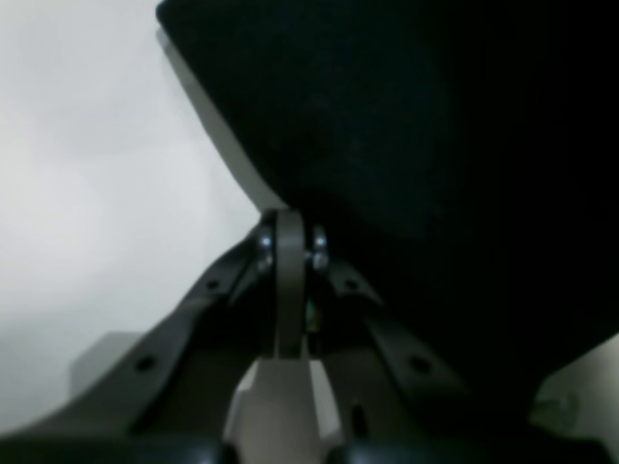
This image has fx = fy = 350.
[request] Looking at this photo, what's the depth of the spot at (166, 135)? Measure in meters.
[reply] ~0.11m
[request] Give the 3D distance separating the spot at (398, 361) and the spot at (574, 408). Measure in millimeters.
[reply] ~158mm
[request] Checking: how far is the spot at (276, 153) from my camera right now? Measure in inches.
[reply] ~5in
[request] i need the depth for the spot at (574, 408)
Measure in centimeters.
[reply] ~17cm
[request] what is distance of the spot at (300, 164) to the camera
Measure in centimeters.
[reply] ~13cm
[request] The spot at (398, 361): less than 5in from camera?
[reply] yes
